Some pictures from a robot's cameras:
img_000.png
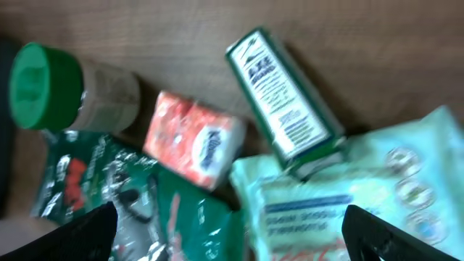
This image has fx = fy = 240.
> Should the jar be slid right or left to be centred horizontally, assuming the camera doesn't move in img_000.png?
Right
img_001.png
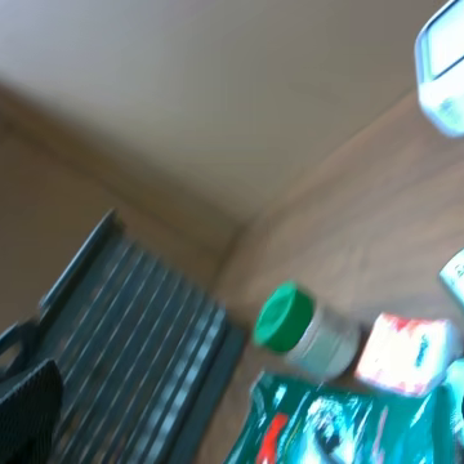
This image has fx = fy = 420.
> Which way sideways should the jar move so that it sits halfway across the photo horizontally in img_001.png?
Left
